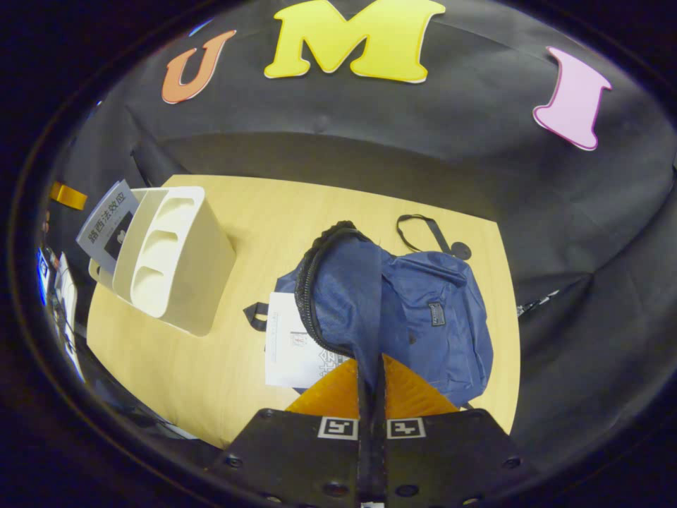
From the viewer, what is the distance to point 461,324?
0.338 meters

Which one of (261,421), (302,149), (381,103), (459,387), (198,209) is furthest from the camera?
(302,149)

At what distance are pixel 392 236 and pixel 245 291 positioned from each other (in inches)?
13.83

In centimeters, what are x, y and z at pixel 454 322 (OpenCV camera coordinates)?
(19.5, 12.9, 34.1)

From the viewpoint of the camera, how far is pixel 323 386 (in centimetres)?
9.6

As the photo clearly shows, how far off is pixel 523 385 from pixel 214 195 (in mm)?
1450

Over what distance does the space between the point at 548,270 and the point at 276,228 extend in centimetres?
83.3

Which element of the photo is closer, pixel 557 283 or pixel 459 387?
pixel 459 387

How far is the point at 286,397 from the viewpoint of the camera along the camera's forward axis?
30.5 cm

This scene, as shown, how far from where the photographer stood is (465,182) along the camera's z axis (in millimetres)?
474

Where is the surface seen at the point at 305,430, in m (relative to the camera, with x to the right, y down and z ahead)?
(-0.014, 0.067, 0.056)

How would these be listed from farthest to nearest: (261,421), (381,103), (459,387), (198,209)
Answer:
(381,103), (198,209), (459,387), (261,421)

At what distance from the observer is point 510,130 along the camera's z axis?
301mm

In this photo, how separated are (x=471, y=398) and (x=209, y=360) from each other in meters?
0.471

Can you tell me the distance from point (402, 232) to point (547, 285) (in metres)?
0.620

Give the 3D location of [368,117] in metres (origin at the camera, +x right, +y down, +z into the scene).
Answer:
(0.051, -0.329, 0.409)

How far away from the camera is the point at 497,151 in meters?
0.358

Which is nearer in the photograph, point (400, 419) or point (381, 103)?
point (400, 419)

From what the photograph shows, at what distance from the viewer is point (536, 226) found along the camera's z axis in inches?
18.48

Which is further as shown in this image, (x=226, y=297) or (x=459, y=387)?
(x=226, y=297)

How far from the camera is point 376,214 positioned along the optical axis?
57.2cm

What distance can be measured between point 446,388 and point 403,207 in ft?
1.627

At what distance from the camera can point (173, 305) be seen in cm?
27.5
